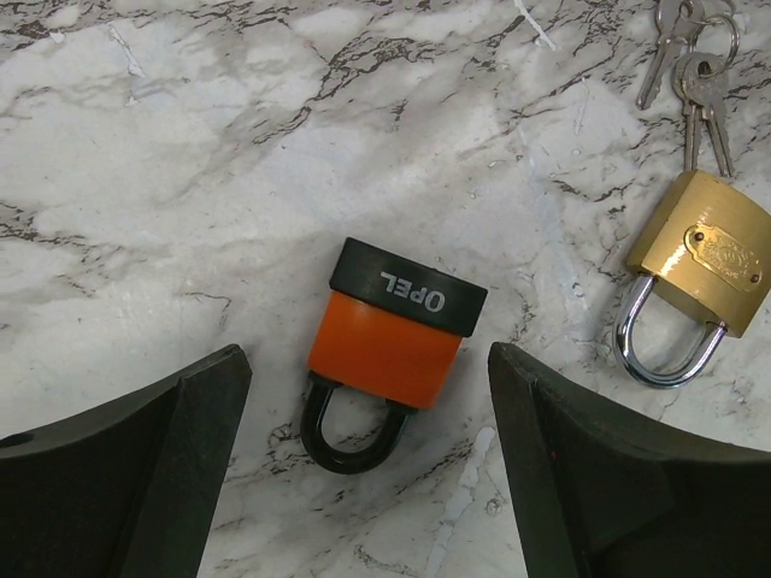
Query: Would pulling the padlock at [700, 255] to the left bring it closer to the centre of the photo?
Result: yes
Query: Which side of centre, left or right, is the only one the padlock is absent from?
Result: left
